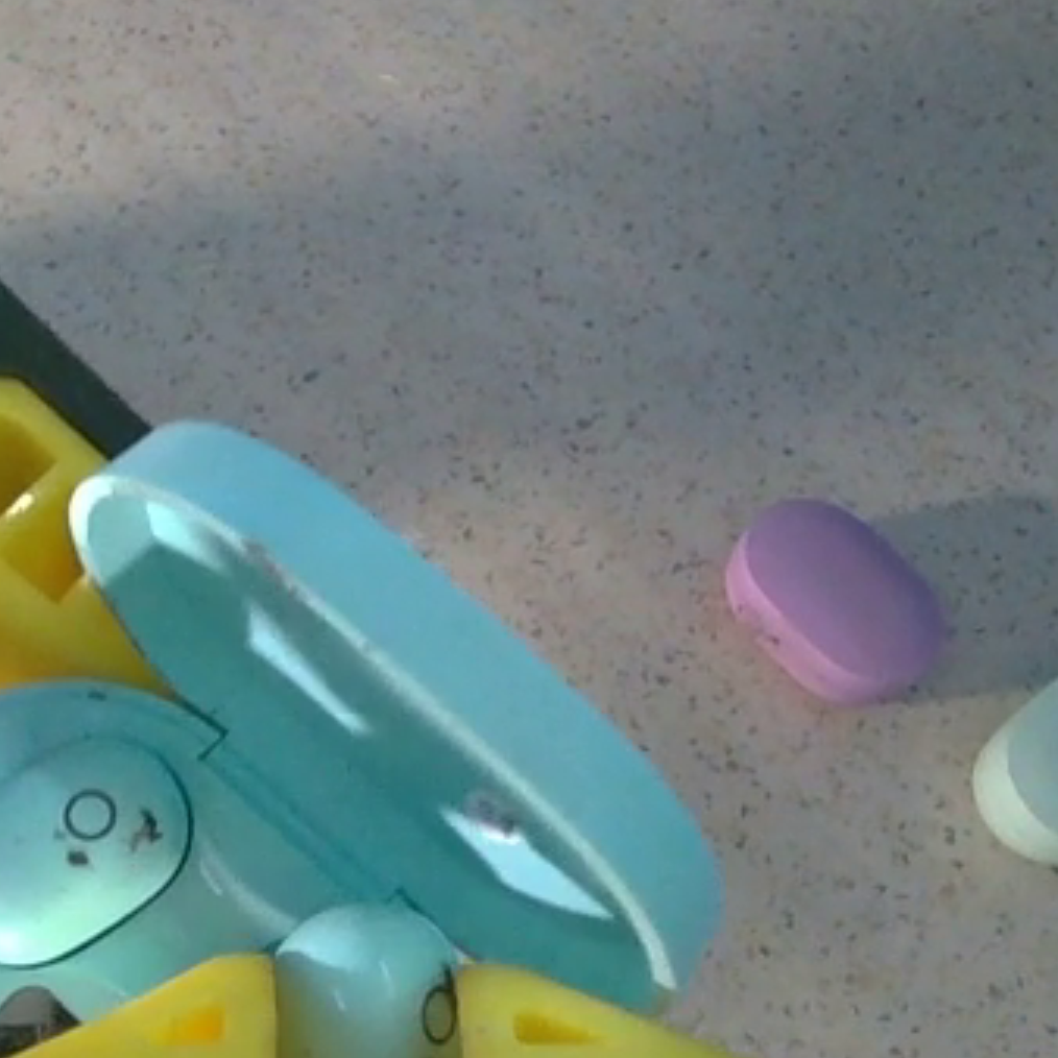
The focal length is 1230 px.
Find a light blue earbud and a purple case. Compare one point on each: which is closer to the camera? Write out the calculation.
Light blue earbud: at (70, 846), depth ≈ 9.8 cm
Purple case: at (821, 586), depth ≈ 32.6 cm
Compare the depths: 9.8 < 32.6
Answer: light blue earbud
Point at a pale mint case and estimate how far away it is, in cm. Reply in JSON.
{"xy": [367, 743], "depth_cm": 11.2}
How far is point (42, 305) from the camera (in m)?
0.391
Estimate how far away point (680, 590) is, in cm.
35.2
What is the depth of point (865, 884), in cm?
31.4
